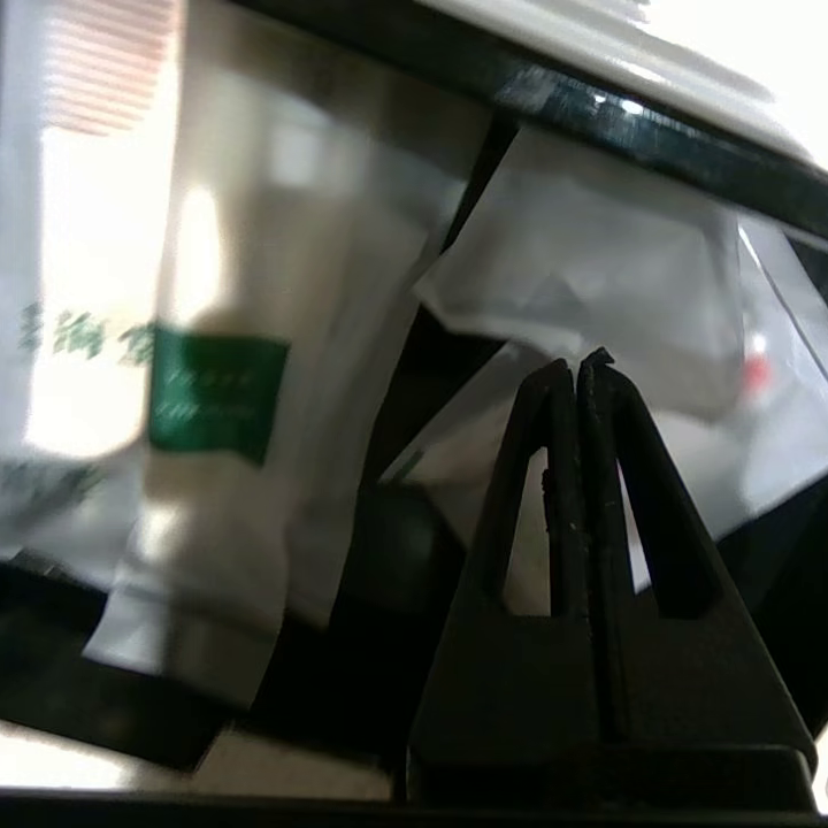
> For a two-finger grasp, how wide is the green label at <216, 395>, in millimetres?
24
